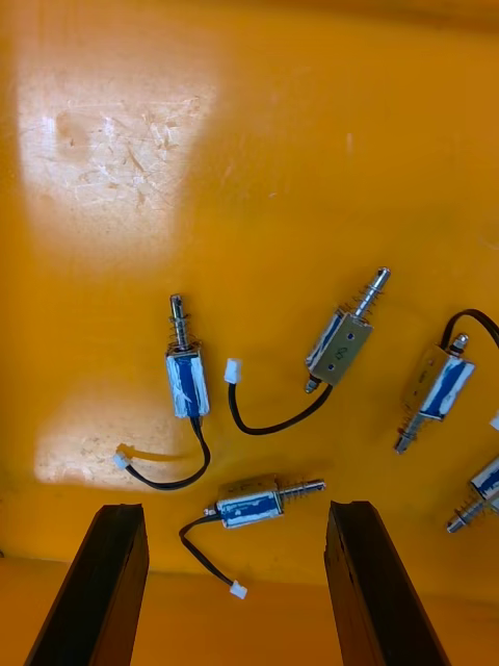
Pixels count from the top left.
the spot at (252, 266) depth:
7 in.
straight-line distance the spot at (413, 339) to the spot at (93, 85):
7 in.
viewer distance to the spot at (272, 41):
6 in.
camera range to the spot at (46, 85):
6 in.
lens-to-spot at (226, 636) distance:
8 in.
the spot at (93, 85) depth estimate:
6 in.
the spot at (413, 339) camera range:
7 in.
